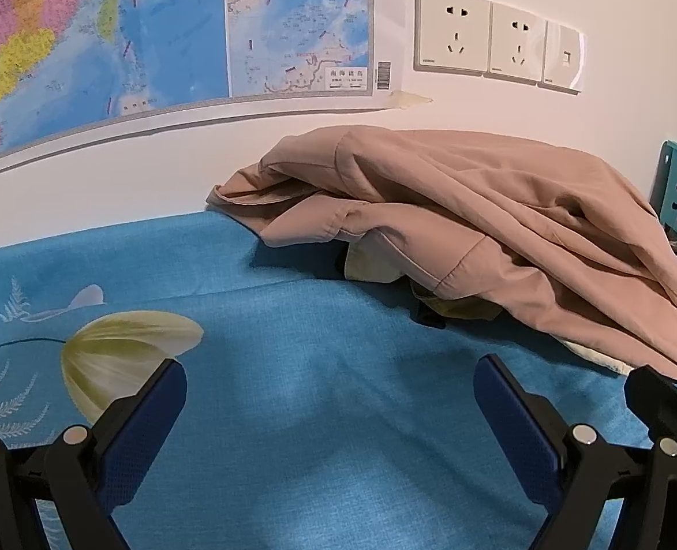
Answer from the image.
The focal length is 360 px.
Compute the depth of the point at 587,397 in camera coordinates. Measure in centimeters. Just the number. 23.3
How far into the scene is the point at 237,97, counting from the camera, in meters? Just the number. 0.279
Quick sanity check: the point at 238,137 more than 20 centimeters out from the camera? Yes
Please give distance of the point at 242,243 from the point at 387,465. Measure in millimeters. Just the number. 255
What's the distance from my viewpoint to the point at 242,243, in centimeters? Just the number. 36.0
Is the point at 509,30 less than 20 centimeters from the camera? No
